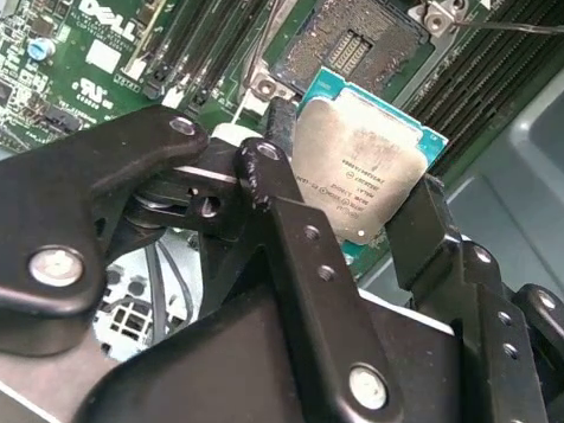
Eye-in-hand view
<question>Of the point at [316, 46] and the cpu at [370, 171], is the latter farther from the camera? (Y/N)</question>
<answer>N</answer>
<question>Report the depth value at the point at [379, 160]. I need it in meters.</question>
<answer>0.140 m</answer>
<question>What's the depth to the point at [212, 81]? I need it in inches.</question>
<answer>9.1 in</answer>
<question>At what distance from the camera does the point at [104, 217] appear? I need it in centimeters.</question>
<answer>8.4 cm</answer>
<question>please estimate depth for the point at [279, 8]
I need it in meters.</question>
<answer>0.212 m</answer>
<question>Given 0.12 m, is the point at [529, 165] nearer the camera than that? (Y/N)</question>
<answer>N</answer>
